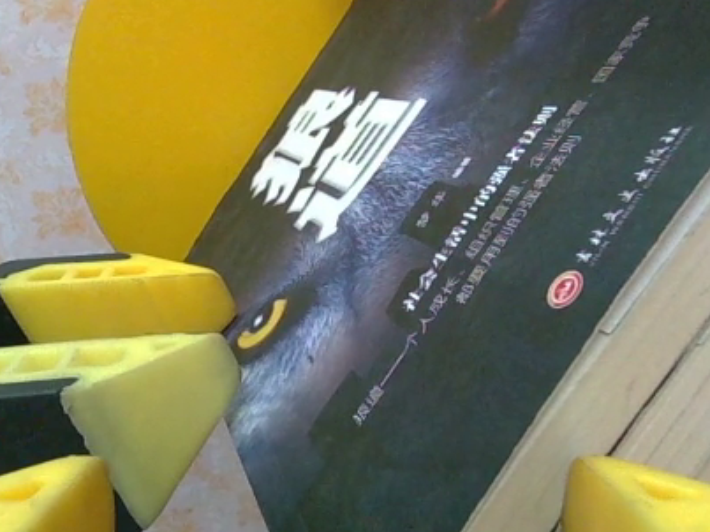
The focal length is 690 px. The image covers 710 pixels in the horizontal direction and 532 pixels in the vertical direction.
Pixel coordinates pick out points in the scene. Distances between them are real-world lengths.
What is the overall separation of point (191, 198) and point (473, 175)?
0.530 ft

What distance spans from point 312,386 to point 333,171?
7.8cm

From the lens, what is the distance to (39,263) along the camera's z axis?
206 mm

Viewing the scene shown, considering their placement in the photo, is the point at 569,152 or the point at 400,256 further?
the point at 400,256

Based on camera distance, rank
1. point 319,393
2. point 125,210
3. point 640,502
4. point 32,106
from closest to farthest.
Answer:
point 640,502 < point 319,393 < point 125,210 < point 32,106

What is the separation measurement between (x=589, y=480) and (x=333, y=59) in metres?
0.206

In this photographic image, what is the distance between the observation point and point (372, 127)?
0.195 meters

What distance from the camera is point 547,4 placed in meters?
0.154

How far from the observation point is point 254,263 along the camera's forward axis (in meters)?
0.209

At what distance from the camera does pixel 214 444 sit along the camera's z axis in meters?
0.740

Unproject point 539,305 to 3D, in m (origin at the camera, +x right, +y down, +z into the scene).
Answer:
(0.027, 0.006, 0.102)

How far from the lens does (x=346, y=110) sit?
221mm

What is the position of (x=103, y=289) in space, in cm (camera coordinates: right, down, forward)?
(-7.0, 0.7, 18.9)

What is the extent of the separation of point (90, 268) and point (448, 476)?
0.139 metres

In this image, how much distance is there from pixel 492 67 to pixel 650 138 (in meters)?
0.064

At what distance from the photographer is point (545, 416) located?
0.091 metres

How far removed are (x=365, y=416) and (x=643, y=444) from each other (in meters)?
0.045

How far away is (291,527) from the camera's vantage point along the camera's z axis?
12.2 centimetres

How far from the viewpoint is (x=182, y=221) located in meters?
0.273

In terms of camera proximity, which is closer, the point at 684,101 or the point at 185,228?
the point at 684,101

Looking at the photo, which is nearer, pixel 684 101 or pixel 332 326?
pixel 684 101

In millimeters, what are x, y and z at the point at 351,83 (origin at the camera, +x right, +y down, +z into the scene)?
(-1, -62, 230)

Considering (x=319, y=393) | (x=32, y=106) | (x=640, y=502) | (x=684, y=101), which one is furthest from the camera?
(x=32, y=106)
